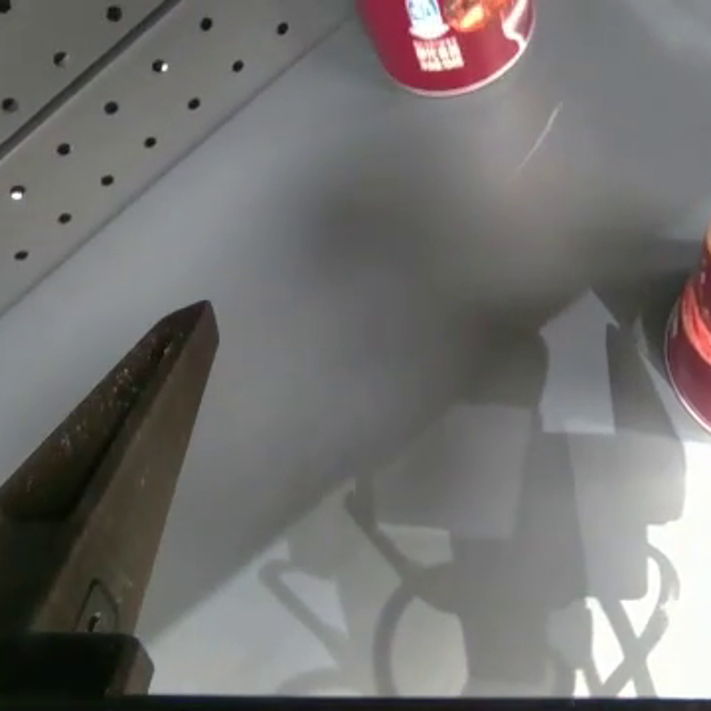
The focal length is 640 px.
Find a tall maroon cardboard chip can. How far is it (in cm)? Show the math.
Position in the image: (449, 42)
Edge pixels: (376, 48), (524, 48)
Span in the image = 524 - 376 = 148 px
True span: about 5.7 cm
Depth = focal length * true span / span in the image = 640 * 5.7 / 148 = 24.6 cm
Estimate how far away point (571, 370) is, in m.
0.213
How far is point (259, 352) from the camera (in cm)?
24.6
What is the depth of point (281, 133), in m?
0.271
